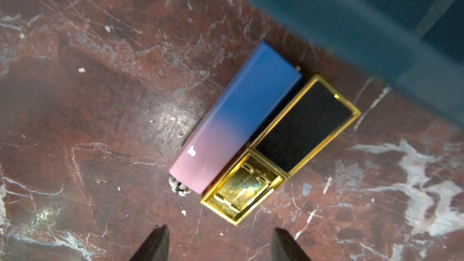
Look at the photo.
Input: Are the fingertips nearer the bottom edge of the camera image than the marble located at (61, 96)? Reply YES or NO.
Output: YES
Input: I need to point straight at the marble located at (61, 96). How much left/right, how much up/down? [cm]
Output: left 8.6 centimeters and up 5.0 centimeters
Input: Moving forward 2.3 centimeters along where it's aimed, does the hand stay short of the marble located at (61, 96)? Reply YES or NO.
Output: YES
